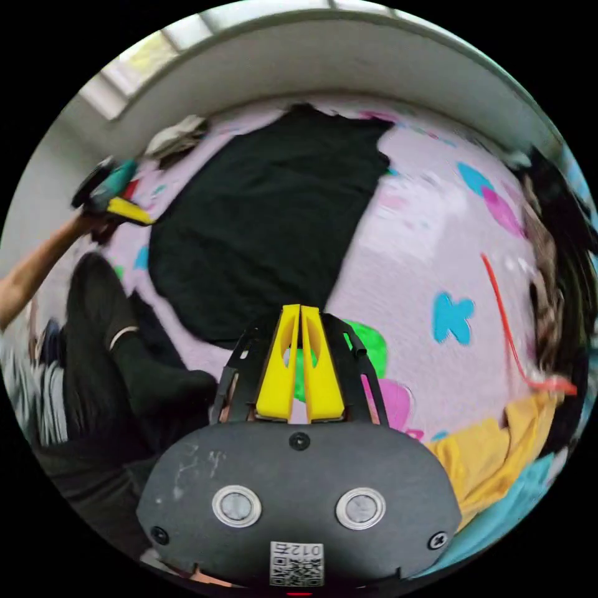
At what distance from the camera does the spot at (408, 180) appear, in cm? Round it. 27 cm
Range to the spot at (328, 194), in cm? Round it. 29 cm
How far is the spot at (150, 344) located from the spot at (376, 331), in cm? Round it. 43 cm
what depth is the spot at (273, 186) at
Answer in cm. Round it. 31 cm
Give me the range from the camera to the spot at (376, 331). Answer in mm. 232 mm
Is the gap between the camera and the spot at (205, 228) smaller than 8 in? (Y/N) N
